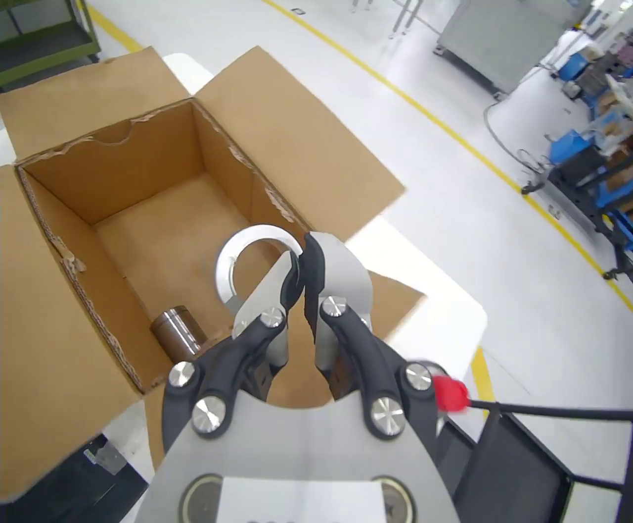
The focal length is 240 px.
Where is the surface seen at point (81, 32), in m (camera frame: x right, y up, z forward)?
(-1.261, 1.247, 1.141)

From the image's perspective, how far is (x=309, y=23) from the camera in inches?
82.48

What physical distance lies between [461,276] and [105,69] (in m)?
1.595

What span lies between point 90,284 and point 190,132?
10.34 inches

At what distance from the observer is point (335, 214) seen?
28.6 cm

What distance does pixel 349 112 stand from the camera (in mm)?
1683

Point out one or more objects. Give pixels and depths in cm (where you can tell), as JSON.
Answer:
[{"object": "red cap", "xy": [450, 392]}, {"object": "cylinder", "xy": [179, 331], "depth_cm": 31.4}, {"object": "ring", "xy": [232, 258]}]

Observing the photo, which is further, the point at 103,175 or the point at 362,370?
the point at 103,175

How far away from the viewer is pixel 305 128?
30.1 centimetres

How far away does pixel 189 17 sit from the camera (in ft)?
5.693

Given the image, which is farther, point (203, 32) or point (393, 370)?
point (203, 32)

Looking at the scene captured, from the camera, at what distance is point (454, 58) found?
259.9 centimetres

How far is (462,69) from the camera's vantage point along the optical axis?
2.528 m

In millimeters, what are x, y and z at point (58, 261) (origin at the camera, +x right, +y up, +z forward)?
(-245, -7, 219)

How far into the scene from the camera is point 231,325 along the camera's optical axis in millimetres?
372

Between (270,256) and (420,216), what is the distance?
1.289m

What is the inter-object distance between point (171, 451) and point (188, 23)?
2.619 meters

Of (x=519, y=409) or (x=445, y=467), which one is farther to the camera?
(x=445, y=467)
